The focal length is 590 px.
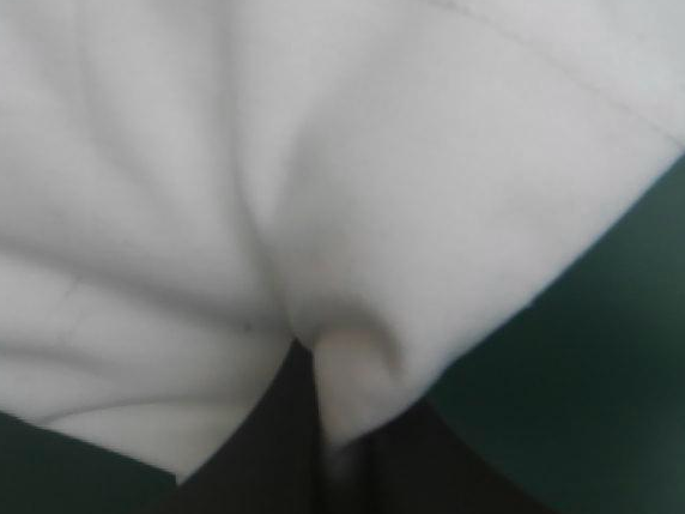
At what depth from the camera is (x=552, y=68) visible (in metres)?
0.112

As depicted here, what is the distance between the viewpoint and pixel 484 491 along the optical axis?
0.071m

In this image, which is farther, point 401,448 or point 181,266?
point 181,266

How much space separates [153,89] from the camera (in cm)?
11.6

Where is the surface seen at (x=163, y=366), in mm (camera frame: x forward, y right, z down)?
(128, -38, 23)

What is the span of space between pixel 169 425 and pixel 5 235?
5.4cm

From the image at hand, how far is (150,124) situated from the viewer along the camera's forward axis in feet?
0.381

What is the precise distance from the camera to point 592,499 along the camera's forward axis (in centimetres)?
12.9

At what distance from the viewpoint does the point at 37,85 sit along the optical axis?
0.395ft

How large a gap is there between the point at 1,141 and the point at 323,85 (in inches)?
2.66

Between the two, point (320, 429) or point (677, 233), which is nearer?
point (320, 429)

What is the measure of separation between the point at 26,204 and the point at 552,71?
10.8 centimetres

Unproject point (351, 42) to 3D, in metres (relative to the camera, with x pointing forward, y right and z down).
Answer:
(0.113, 0.002, -0.042)

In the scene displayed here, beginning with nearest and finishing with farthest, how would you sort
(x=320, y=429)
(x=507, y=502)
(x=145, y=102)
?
(x=507, y=502), (x=320, y=429), (x=145, y=102)

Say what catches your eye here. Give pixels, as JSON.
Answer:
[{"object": "T-shirt", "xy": [307, 181]}]

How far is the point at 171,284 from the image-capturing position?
122 millimetres

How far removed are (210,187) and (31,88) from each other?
44 millimetres

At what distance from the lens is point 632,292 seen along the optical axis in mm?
120
